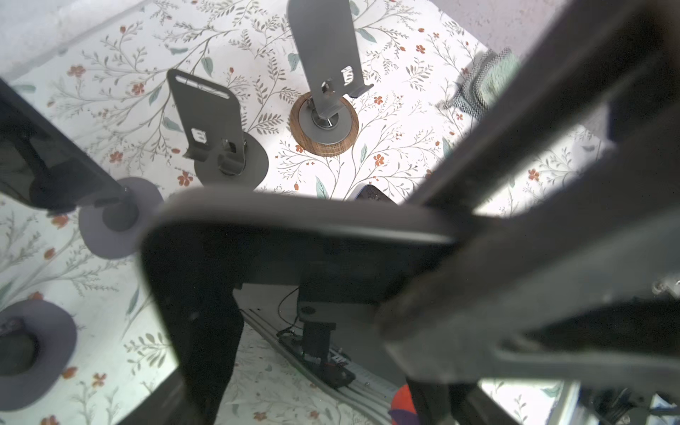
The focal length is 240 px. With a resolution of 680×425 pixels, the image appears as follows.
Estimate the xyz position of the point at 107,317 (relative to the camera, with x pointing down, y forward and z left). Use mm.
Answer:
(96, 226, 206)

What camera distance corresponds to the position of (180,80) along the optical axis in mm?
180

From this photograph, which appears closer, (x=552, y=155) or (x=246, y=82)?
(x=246, y=82)

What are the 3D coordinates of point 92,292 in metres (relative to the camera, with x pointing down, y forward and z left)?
(0.075, 0.230, 0.224)

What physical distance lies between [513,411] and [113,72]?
59.0 cm

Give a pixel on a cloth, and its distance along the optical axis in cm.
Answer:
(488, 81), 35.7 cm

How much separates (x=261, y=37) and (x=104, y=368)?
1.308 feet

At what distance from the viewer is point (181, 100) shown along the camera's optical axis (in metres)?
0.191

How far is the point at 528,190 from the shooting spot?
335 mm

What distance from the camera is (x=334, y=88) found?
231 millimetres

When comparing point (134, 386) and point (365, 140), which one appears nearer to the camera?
point (134, 386)

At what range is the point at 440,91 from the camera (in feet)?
1.146

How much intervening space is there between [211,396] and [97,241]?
0.834 ft

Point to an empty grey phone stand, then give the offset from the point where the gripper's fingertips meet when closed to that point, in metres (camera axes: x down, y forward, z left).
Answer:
(217, 128), offset (-0.117, 0.113, 0.092)

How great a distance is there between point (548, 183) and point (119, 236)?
54.7cm

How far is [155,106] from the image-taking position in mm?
288

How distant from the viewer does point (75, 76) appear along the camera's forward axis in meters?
0.285

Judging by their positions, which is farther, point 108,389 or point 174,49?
point 174,49

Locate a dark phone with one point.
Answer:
[373,194]

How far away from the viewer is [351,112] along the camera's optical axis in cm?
31.7
